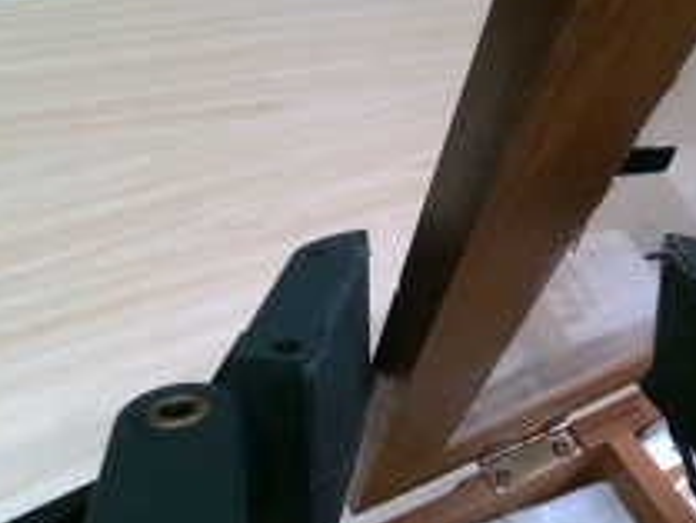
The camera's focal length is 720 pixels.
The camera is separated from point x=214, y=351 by 0.231 metres.
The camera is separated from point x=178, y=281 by 0.249 metres.
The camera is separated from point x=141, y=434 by 0.067 metres.
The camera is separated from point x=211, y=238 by 0.263 metres.
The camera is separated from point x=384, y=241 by 0.270 metres.
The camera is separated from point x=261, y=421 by 0.073 metres.
